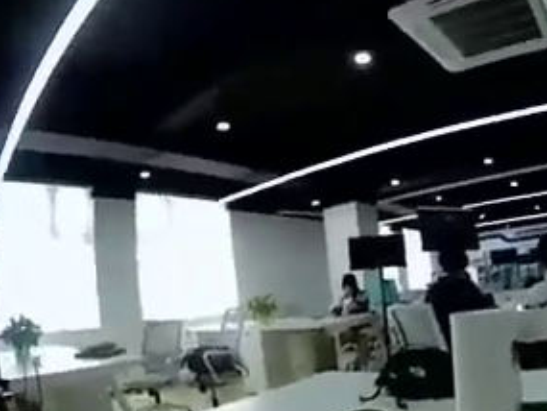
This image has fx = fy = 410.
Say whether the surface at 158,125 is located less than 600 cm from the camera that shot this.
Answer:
yep
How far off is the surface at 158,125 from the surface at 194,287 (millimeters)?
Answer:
About 2362 mm apart.
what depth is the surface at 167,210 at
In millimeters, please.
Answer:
Close to 5701 mm.
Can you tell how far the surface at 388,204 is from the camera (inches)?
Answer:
I'd say 230.2 in.
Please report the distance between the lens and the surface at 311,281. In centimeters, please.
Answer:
Somewhere near 618.8 cm.
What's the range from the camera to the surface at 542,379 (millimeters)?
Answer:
I'd estimate 772 mm.
